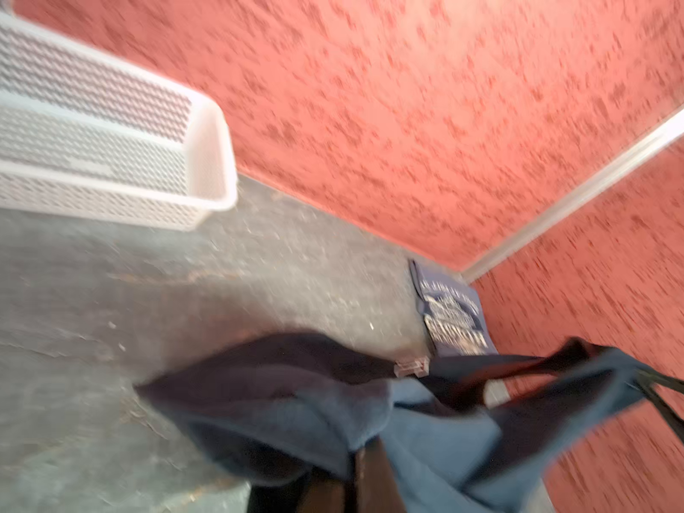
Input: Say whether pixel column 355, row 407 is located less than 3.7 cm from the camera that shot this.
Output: No
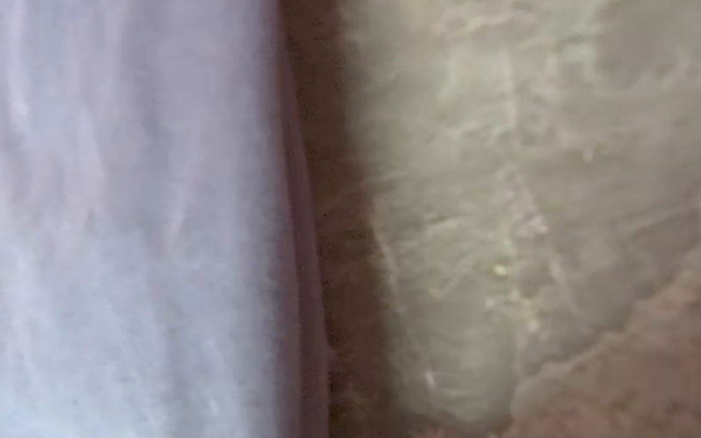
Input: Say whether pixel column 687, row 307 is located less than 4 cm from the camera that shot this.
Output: No
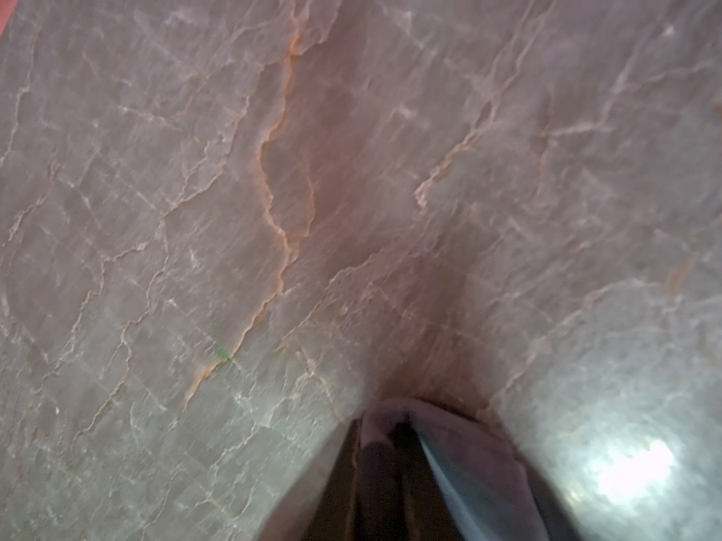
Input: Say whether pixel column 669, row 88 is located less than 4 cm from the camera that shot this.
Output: No
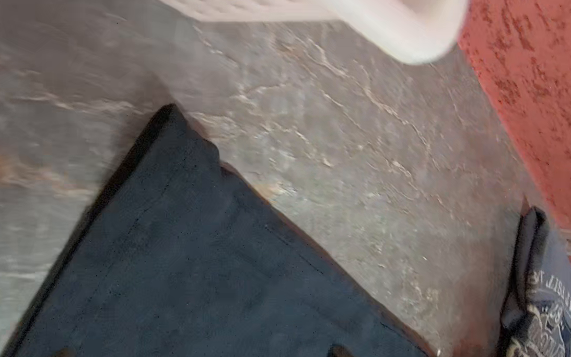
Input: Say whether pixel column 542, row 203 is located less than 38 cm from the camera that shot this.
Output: No
